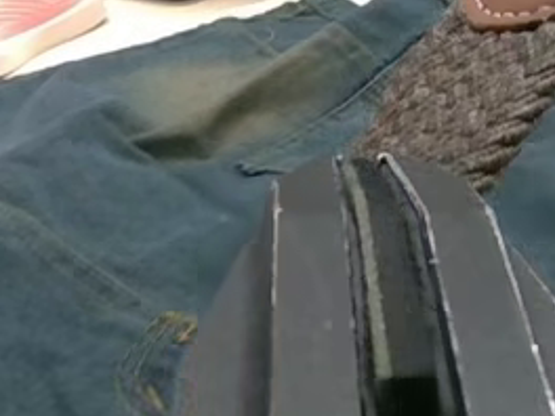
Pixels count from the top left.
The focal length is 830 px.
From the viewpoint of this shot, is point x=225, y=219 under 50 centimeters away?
yep
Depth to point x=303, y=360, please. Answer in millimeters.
62 millimeters, roughly.
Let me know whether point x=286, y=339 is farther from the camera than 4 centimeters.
yep
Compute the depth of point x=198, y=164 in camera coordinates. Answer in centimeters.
About 37.7 centimeters from the camera.
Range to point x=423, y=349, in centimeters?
Point x=423, y=349 sits about 6.4 centimeters away.
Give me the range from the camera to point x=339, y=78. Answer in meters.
It's roughly 0.426 meters from the lens.
